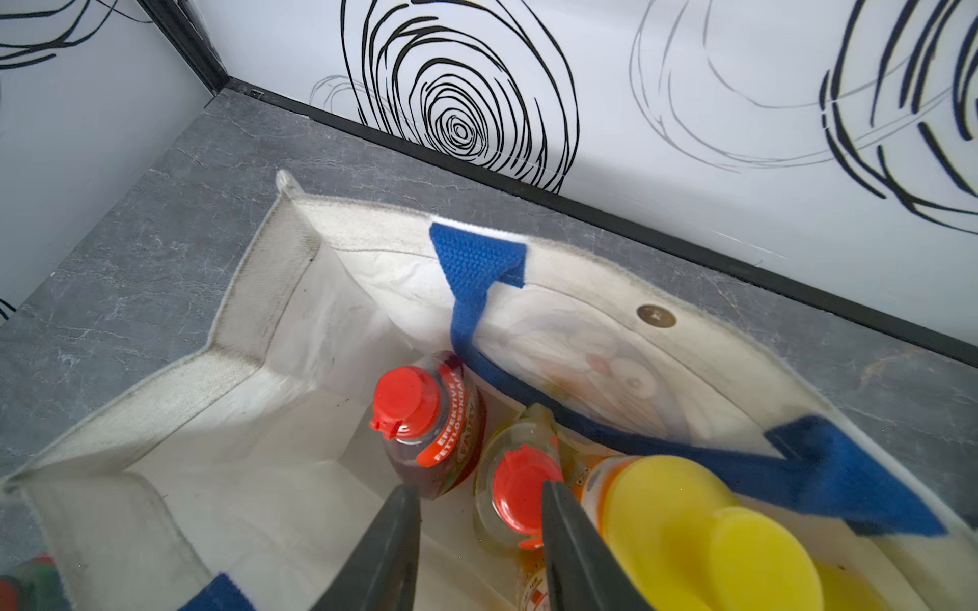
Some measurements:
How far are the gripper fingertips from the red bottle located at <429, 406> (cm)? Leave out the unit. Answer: 6.1
